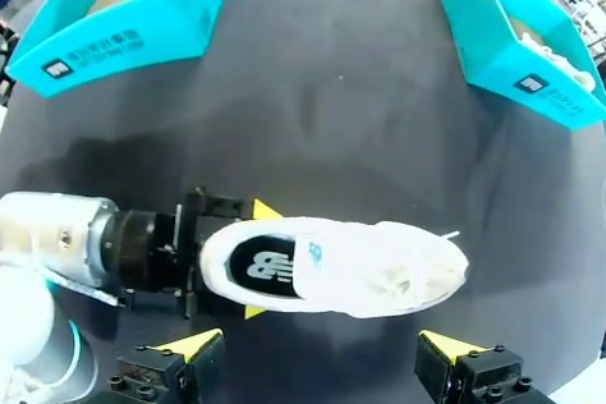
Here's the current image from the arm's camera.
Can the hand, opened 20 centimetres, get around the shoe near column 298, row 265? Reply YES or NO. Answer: YES
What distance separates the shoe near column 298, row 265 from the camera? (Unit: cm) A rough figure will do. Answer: Approx. 24 centimetres
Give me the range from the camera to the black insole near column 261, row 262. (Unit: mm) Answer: Approx. 270 millimetres
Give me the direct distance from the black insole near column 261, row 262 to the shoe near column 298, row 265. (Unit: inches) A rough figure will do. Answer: Approx. 2 inches
